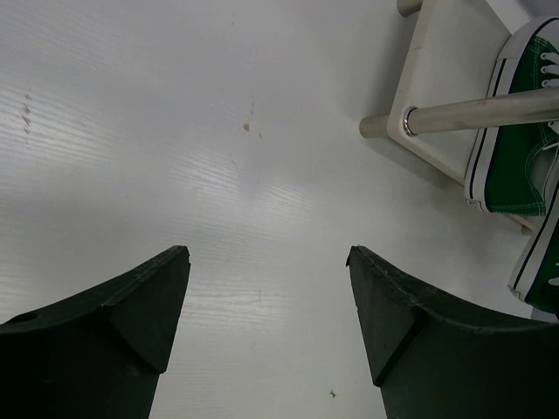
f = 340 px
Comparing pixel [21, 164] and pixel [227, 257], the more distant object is pixel [227, 257].
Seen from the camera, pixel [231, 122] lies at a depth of 31.2 centimetres.
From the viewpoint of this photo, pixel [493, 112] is 27.4 centimetres away.
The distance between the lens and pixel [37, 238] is 24.3 centimetres.
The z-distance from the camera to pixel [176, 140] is 28.8 centimetres.
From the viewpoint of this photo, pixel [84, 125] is 25.1 centimetres away.
